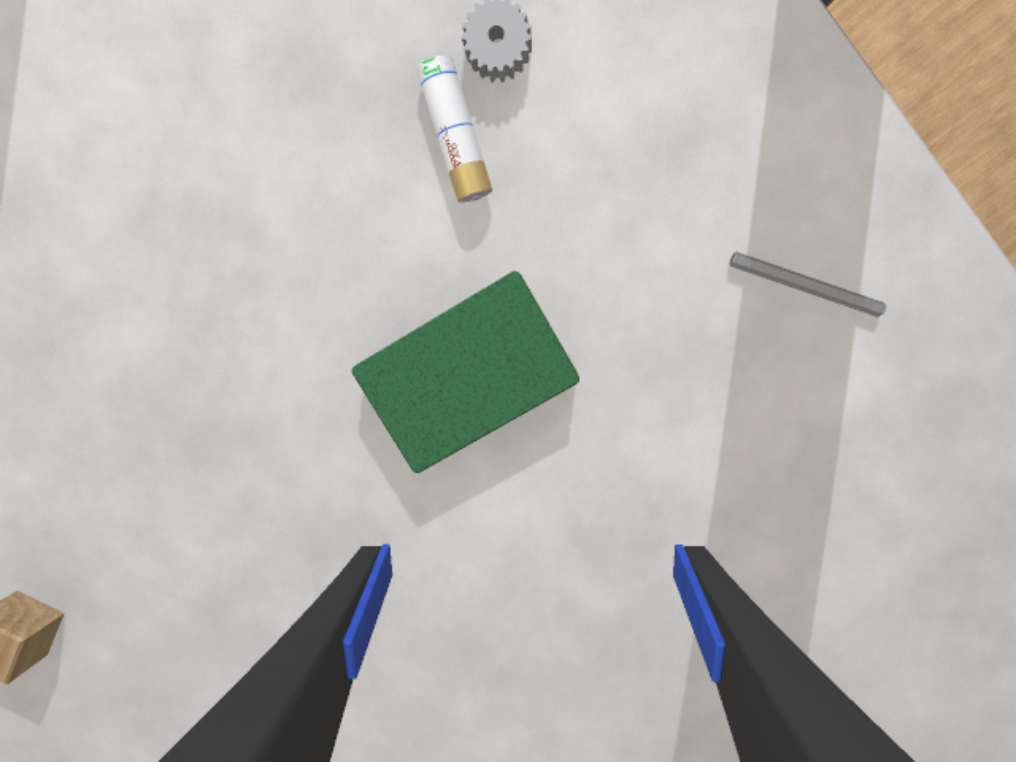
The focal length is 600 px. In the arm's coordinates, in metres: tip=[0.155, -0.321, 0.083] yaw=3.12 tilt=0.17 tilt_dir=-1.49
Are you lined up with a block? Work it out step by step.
Block: at (24, 634)
Going straight down, the gripper lands at: (536, 408)
Error right in the picture ~ -0.281 m
Error up in the picture ~ -0.119 m
Picture right, in the arm's axes = (cos(yaw), sin(yaw)) = (cos(3.12), sin(3.12)) = (-1.000, 0.022)
Picture up, in the arm's axes = (-sin(yaw), cos(yaw)) = (-0.022, -1.000)
Move = error right * picture right + error up * picture up = -0.281 * (-1.000, 0.022) + (-0.119) * (-0.022, -1.000) = (0.284, 0.113) m
Goal = tip + move = (0.155, -0.321) + (0.284, 0.113) = (0.439, -0.208) m
Length of the move = sqrt(0.284**2 + 0.113**2) = 0.306 m
Lined up (within 0.02 m)? 0.306 >= 0.02, so no
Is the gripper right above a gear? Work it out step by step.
Gear: at (497, 27)
Going straight down, the gripper lands at: (536, 408)
Error right in the picture ~ -0.016 m
Error up in the picture ~ 0.185 m
Picture right, in the arm's axes = (cos(yaw), sin(yaw)) = (cos(3.12), sin(3.12)) = (-1.000, 0.022)
Picture up, in the arm's axes = (-sin(yaw), cos(yaw)) = (-0.022, -1.000)
Move = error right * picture right + error up * picture up = -0.016 * (-1.000, 0.022) + 0.185 * (-0.022, -1.000) = (0.012, -0.185) m
Goal = tip + move = (0.155, -0.321) + (0.012, -0.185) = (0.167, -0.506) m
Length of the move = sqrt(0.012**2 + (-0.185)**2) = 0.185 m
Lined up (within 0.02 m)? 0.185 >= 0.02, so no
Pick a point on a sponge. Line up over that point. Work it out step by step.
Sponge: at (465, 372)
Going straight down, the gripper lands at: (536, 408)
Error right in the picture ~ -0.035 m
Error up in the picture ~ 0.023 m
Picture right, in the arm's axes = (cos(yaw), sin(yaw)) = (cos(3.12), sin(3.12)) = (-1.000, 0.022)
Picture up, in the arm's axes = (-sin(yaw), cos(yaw)) = (-0.022, -1.000)
Move = error right * picture right + error up * picture up = -0.035 * (-1.000, 0.022) + 0.023 * (-0.022, -1.000) = (0.034, -0.024) m
Goal = tip + move = (0.155, -0.321) + (0.034, -0.024) = (0.189, -0.345) m
Length of the move = sqrt(0.034**2 + (-0.024)**2) = 0.042 m
Lined up before moving (within 0.02 m)? 0.042 >= 0.02, so no
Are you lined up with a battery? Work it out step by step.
Battery: at (454, 127)
Going straight down, the gripper lands at: (536, 408)
Error right in the picture ~ -0.037 m
Error up in the picture ~ 0.139 m
Picture right, in the arm's axes = (cos(yaw), sin(yaw)) = (cos(3.12), sin(3.12)) = (-1.000, 0.022)
Picture up, in the arm's axes = (-sin(yaw), cos(yaw)) = (-0.022, -1.000)
Move = error right * picture right + error up * picture up = -0.037 * (-1.000, 0.022) + 0.139 * (-0.022, -1.000) = (0.034, -0.140) m
Goal = tip + move = (0.155, -0.321) + (0.034, -0.140) = (0.189, -0.461) m
Length of the move = sqrt(0.034**2 + (-0.140)**2) = 0.144 m
Lined up (within 0.02 m)? 0.144 >= 0.02, so no
